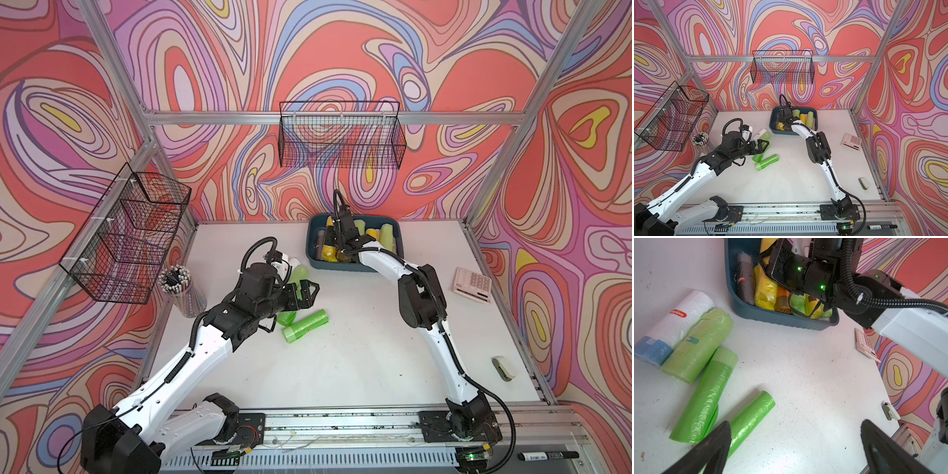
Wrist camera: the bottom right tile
greater camera distance (the surface at (670, 284), the white roll at (680, 320)): The surface at (670, 284)
the surface at (672, 268) vs the long bright green roll at (707, 397) nearer: The long bright green roll at (707, 397)
measured depth of the surface at (899, 376): 615 mm
